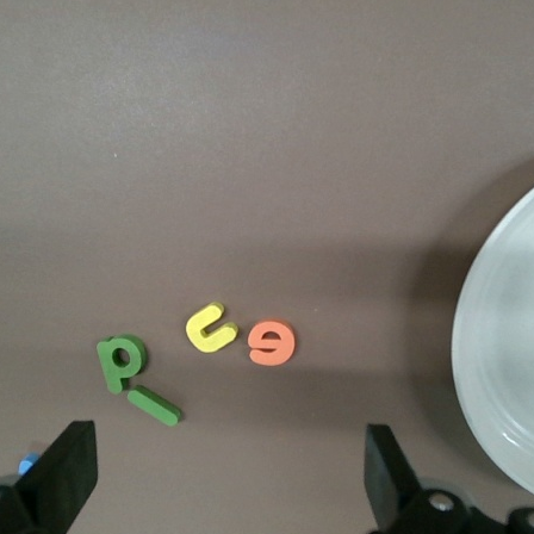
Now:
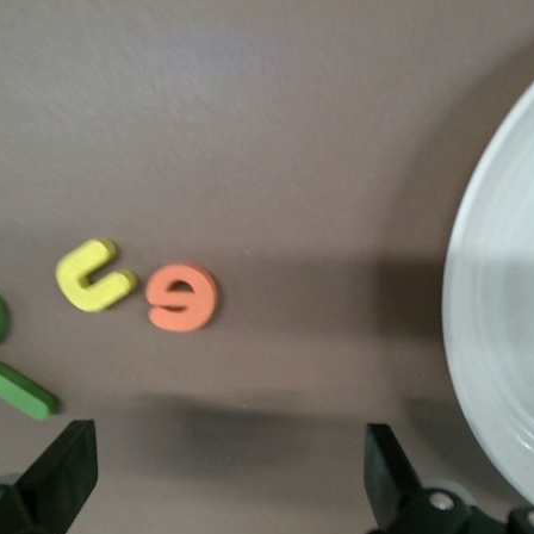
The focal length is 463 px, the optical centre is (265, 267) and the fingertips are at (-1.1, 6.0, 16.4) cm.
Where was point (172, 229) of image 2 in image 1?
[264, 295]
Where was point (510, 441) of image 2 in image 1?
[501, 439]
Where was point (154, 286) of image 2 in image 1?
[253, 335]
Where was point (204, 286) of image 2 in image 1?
[288, 335]
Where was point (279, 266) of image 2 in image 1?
[338, 319]
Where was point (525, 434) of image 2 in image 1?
[510, 433]
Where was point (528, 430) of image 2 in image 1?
[513, 430]
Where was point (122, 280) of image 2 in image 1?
[230, 331]
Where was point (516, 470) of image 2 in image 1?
[505, 459]
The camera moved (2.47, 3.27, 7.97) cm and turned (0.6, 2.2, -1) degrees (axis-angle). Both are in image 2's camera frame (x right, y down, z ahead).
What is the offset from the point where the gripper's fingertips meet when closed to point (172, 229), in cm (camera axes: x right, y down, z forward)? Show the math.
In image 1: (264, 295)
Lens distortion: small
Without the rotation = (264, 295) rotated by (-0.6, -2.2, 1) degrees = (246, 300)
Disparity in x = 246 − 172 = 74 px
Pixels from centre = 246 − 265 = -19 px
Depth = (focal length × move right − pixels from centre × move ahead) / disparity = (463 × 2.47 − (-19) × 7.97) / 74 = (1143.61 − (-151.43)) / 74 = 1295.04 / 74 = 17.5 cm
Right of the camera = (x − centre x) × depth / focal length = (172 − 265) × 17.5 / 463 = -3.5 cm
Down from the camera = (y − centre y) × depth / focal length = (229 − 267) × 17.5 / 463 = -1.4 cm
From the fingertips = (right, down, depth) − fingertips = (-3.5, -1.4, 17.5) − (-1.1, 6.0, 16.4) = (-2.4, -7.4, 1.1) cm
Between the fingers? no
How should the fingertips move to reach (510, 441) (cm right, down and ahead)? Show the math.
In image 1: (501, 439)
Lens distortion: small
Without the rotation = (501, 439) rotated by (-0.6, -2.2, 1) degrees = (477, 445)
Disparity in x = 477 − 510 = -33 px
Pixels from centre = 477 − 265 = 212 px
Depth = (focal length × move right − pixels from centre × move ahead) / disparity = (463 × 2.47 − 212 × 7.97) / (-33) = (1143.61 − 1689.64) / (-33) = -546.03 / (-33) = 16.5 cm
Right of the camera ≈ 8.9 cm
Down from the camera ≈ 6.3 cm
From the fingertips = (right, down, depth) − fingertips = (8.9, 6.3, 16.5) − (-1.1, 6.0, 16.4) = (10.0, 0.3, 0.1) cm
Between the fingers? no
